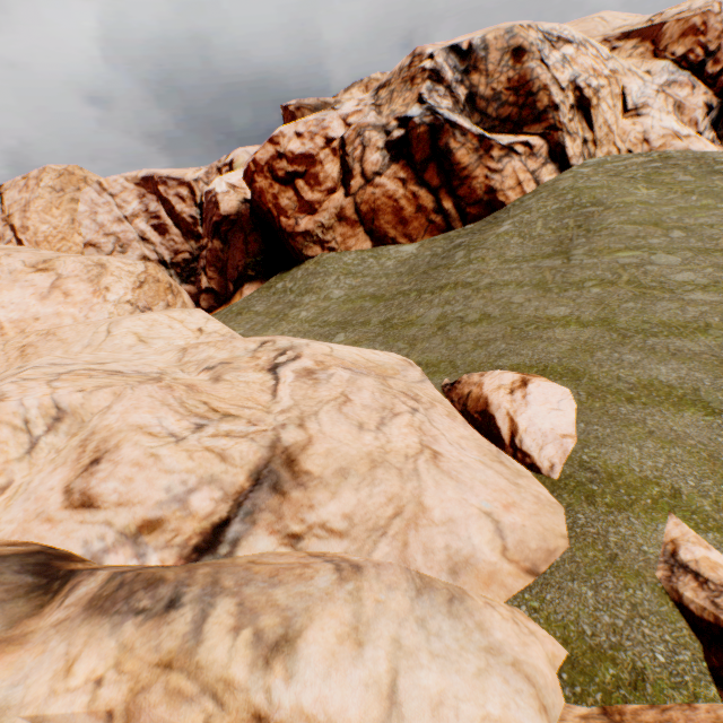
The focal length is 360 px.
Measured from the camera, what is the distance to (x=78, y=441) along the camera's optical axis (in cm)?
716

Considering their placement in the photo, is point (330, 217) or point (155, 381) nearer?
point (155, 381)

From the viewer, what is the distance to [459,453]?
23.8 feet

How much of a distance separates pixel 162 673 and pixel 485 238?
925 inches

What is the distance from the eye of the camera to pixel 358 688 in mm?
3379

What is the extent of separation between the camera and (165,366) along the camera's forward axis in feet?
36.3

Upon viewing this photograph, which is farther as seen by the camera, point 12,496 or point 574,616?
point 12,496

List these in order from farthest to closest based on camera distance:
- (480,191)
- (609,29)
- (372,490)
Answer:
(609,29) → (480,191) → (372,490)

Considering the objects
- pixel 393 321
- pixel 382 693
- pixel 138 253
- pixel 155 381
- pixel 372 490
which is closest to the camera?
pixel 382 693

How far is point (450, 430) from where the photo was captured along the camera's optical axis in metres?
8.25

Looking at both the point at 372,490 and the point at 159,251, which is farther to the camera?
the point at 159,251

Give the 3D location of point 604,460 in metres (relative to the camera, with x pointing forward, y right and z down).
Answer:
(6.68, 4.50, 1.83)

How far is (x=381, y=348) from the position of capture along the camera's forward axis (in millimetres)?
15102

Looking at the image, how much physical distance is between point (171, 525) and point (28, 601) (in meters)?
1.80

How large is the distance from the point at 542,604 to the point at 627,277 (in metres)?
12.5

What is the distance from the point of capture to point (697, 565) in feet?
15.4

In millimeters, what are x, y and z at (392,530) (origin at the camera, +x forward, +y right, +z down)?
(5988, 515, 2798)

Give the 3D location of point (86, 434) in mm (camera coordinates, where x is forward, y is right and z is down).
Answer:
(7258, -5523, 1463)

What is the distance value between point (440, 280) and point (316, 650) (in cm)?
1770

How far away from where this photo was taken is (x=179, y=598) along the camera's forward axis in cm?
405

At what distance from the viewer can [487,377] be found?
966 cm

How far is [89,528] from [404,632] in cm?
540

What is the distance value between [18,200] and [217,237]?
4047cm
